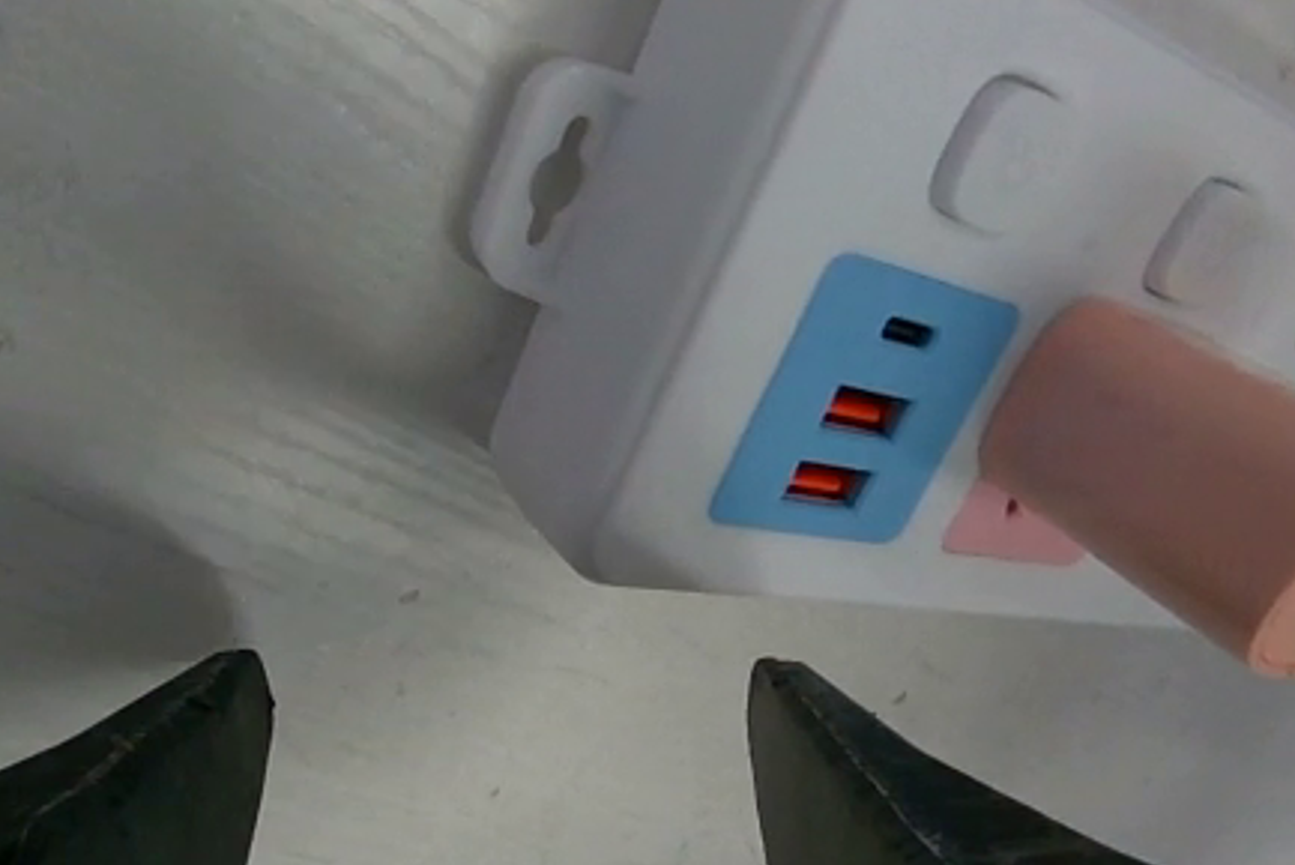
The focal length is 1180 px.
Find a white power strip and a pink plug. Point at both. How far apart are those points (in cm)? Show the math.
White power strip: pixel (883, 145), depth ≈ 11.9 cm
Pink plug: pixel (1236, 498), depth ≈ 12.4 cm
Offset across the image ≈ 5.3 cm
Depth offset = 12.4 − 11.9 = 0.5 cm
Total distance = √(offset across the image² + depth offset²) = √(5.3² + 0.5²) = 5.3 cm
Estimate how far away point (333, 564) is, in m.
0.156
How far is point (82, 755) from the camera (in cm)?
10.6
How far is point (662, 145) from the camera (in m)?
0.126
